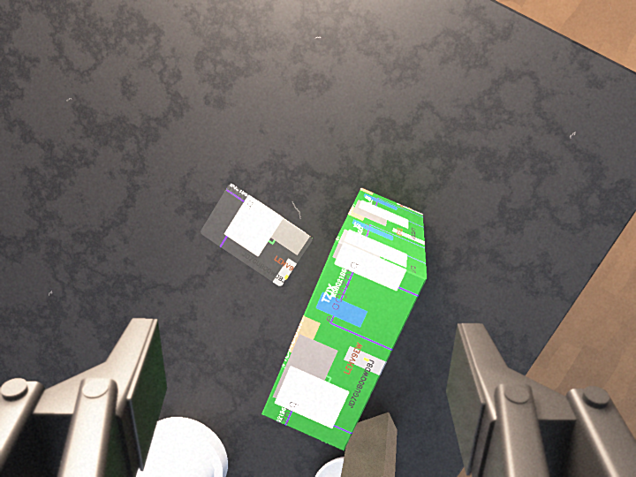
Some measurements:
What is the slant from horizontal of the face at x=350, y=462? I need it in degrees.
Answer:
90
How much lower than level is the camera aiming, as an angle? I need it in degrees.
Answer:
74
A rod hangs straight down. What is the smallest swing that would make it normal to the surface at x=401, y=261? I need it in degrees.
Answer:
90
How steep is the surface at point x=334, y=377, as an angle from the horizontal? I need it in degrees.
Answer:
0
